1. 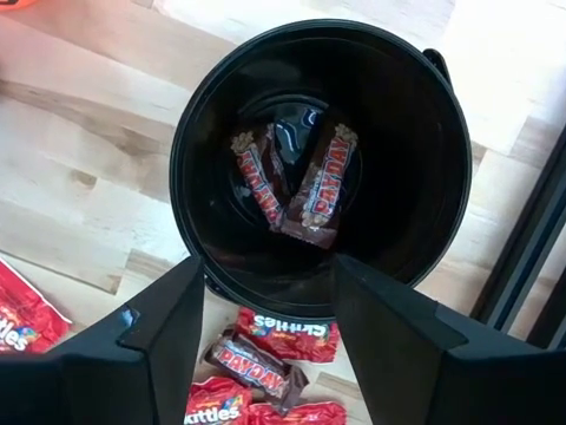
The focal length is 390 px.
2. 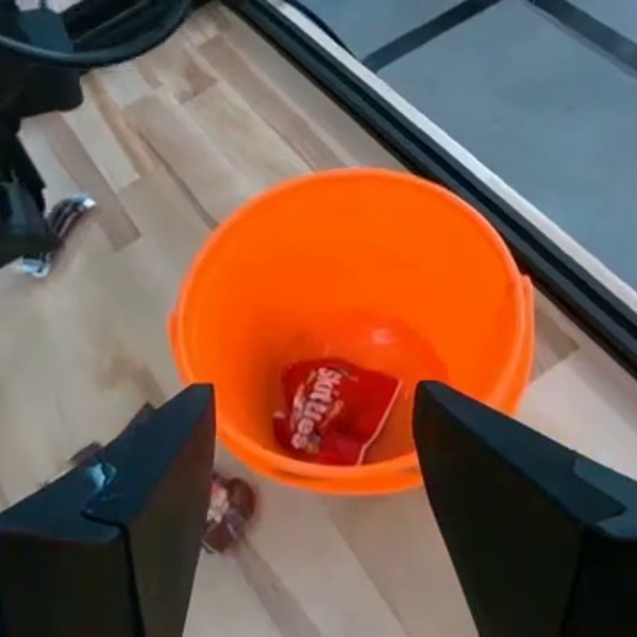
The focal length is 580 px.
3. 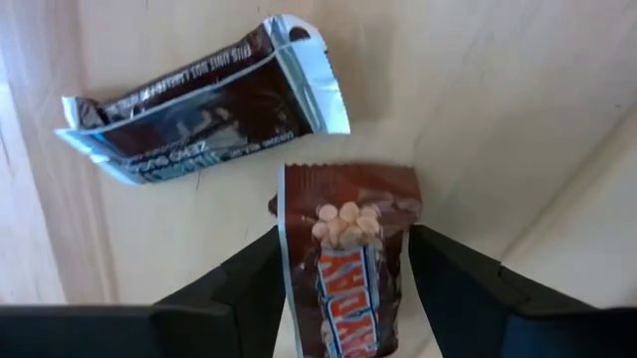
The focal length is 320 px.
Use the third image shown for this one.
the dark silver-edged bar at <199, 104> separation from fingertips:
6.3cm
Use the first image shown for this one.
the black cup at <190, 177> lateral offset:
left: 3.8cm
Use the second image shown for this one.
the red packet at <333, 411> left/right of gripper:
right
